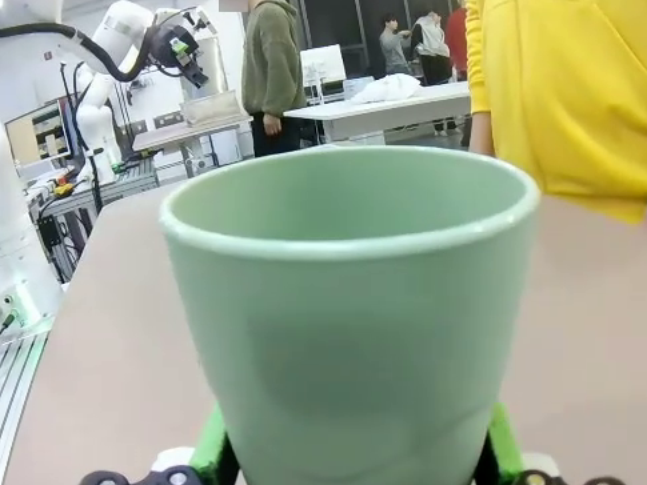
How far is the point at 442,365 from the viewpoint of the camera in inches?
3.05

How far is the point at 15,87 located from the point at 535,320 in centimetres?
543.3

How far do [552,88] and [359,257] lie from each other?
59.9cm

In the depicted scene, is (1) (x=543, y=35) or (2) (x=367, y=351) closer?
(2) (x=367, y=351)

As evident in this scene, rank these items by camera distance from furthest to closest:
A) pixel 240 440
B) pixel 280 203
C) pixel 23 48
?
pixel 23 48 > pixel 280 203 > pixel 240 440

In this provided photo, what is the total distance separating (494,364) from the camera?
86mm

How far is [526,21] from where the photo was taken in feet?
1.82

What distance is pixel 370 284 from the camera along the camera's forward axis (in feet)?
0.22

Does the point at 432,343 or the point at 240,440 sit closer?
the point at 432,343

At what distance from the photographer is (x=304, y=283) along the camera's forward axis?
0.225ft

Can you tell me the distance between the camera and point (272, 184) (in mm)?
127

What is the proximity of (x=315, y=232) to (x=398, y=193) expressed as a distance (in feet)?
0.08

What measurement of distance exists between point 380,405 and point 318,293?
2.5 centimetres

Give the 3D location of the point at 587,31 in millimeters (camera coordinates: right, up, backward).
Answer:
(319, 261, -492)

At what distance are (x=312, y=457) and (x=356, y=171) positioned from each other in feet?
0.24

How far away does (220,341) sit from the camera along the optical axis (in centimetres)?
8.2

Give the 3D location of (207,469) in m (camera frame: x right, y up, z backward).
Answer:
(-0.027, -0.052, -0.102)

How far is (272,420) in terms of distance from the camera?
0.09 metres

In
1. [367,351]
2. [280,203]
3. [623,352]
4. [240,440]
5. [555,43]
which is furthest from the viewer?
[555,43]

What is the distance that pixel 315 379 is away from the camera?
3.05 inches

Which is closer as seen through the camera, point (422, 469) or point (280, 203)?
point (422, 469)

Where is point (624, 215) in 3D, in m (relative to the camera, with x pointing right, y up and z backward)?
(0.382, 0.039, -0.535)

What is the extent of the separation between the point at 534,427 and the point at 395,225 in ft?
0.47
